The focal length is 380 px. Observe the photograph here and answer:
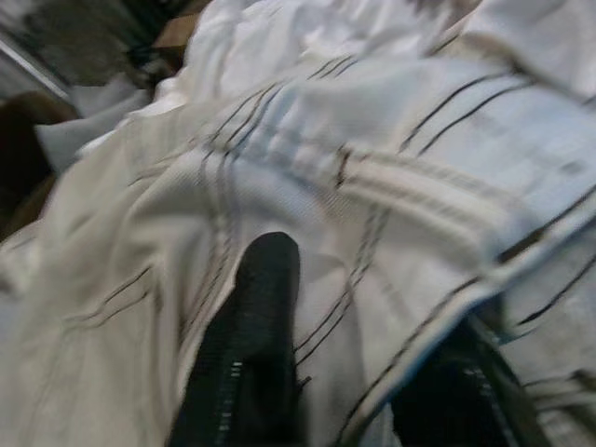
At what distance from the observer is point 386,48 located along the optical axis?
10.46 inches

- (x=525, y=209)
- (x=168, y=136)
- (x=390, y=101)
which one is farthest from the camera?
(x=168, y=136)

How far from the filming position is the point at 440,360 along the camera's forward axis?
2.33 inches

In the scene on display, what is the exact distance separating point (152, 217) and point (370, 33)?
0.225 m

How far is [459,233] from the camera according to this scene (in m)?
0.068

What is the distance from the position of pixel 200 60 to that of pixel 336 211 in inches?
8.67

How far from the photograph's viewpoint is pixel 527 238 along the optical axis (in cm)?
6.5

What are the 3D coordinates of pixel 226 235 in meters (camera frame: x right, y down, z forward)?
(-0.023, 0.004, 0.117)

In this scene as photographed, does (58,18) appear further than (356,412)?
Yes

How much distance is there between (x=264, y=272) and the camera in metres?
0.076

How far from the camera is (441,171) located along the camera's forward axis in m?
0.081

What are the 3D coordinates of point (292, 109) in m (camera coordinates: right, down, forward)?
(-0.002, -0.035, 0.115)

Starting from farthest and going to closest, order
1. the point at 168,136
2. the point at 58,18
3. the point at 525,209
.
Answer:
the point at 58,18, the point at 168,136, the point at 525,209

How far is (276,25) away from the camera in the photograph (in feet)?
0.827

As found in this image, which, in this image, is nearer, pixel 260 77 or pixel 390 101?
pixel 390 101

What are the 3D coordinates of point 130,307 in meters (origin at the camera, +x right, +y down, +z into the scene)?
(-0.056, 0.028, 0.124)

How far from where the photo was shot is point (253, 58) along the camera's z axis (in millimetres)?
253

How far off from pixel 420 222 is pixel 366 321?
0.024 meters

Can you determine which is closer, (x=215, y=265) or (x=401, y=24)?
(x=215, y=265)

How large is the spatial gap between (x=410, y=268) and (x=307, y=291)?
0.031 meters

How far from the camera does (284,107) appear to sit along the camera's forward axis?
116 millimetres

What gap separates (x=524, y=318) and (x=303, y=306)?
0.049 meters
